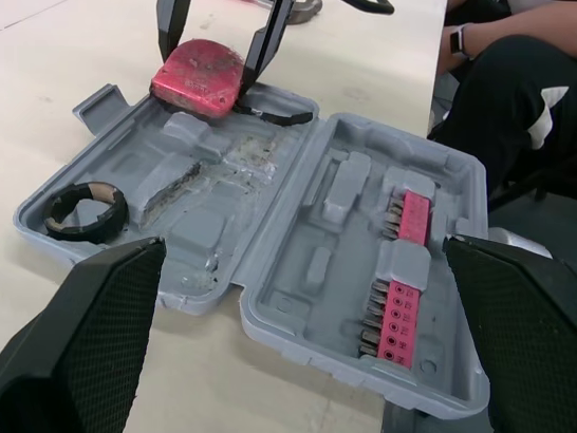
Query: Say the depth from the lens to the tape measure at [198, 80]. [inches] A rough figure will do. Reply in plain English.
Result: Depth: 12 inches.
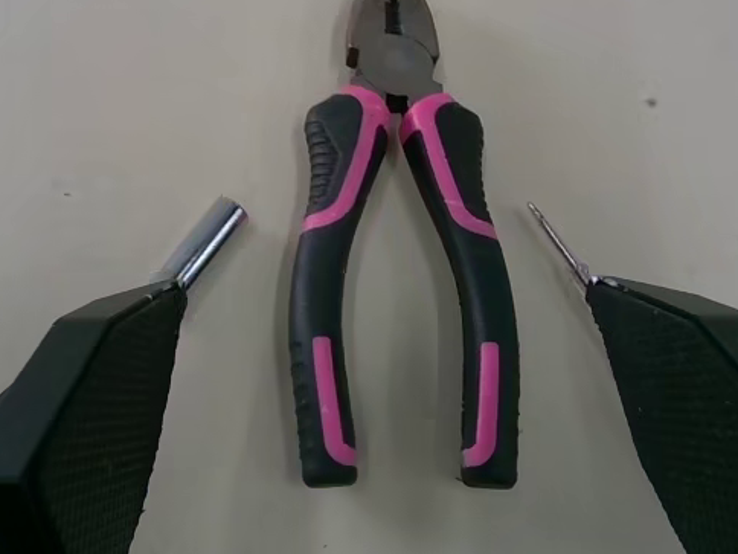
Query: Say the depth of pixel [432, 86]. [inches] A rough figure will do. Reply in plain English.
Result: Depth: 7 inches.
